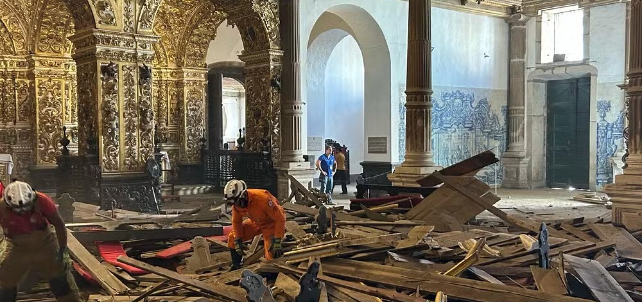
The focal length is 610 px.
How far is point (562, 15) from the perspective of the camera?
1922 centimetres

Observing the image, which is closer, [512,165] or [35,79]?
[35,79]

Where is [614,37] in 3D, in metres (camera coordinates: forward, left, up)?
(17.64, -8.54, 3.28)

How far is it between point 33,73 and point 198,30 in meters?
4.23

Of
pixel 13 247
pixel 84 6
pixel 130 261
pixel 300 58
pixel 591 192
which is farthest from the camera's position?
pixel 591 192

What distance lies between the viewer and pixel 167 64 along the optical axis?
16.9 meters

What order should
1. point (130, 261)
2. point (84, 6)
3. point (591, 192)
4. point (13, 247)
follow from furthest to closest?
point (591, 192) → point (84, 6) → point (130, 261) → point (13, 247)

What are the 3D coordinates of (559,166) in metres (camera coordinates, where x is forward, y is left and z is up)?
(19.41, -7.64, -0.48)

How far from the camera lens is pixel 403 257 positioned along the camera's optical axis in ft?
19.8

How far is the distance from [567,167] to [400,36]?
7.24 meters

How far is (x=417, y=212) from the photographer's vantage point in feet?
27.3

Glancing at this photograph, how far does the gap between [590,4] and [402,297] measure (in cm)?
1572

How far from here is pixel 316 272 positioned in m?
4.42

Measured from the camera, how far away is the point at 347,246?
6.22 m

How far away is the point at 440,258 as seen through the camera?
6145mm

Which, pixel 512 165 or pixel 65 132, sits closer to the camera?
pixel 65 132

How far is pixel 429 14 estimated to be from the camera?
36.6ft

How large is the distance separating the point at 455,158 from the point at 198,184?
765cm

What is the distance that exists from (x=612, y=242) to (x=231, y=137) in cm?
2575

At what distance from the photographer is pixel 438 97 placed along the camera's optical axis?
1767cm

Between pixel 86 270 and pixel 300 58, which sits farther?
pixel 300 58

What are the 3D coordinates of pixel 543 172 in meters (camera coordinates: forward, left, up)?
(19.72, -7.22, -0.70)

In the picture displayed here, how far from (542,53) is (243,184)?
16054 millimetres
